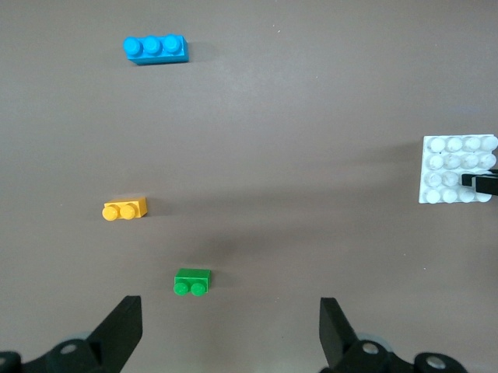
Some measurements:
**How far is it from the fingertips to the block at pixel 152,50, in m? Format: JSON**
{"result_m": 0.449}

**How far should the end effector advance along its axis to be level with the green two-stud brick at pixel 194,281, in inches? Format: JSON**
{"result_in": 15.1}

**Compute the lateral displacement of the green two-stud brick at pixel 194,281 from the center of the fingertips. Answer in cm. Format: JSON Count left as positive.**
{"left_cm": 9.5}

